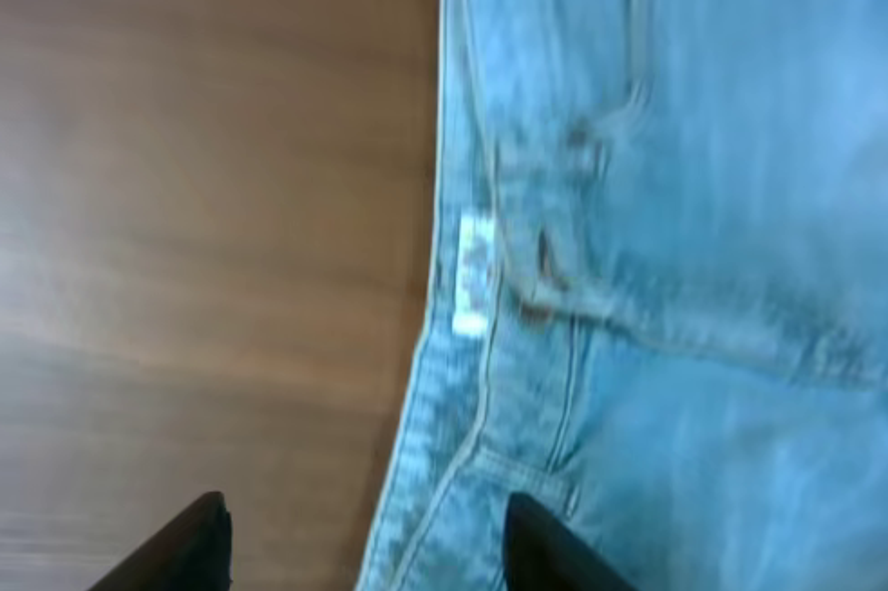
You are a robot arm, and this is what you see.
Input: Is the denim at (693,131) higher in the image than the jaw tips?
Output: Yes.
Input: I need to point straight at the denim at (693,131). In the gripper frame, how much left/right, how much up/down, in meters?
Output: Right: 0.155 meters; up: 0.028 meters.
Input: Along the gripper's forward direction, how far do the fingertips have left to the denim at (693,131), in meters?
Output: About 0.220 meters.
